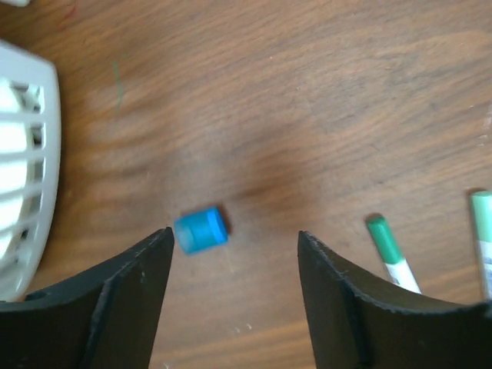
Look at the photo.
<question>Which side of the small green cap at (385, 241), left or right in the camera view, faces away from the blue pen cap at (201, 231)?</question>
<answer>right</answer>
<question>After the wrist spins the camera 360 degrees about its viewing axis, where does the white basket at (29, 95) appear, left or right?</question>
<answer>left</answer>
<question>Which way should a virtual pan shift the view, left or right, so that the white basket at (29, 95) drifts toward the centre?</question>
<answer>left</answer>
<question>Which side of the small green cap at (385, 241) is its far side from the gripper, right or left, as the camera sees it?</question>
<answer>right</answer>
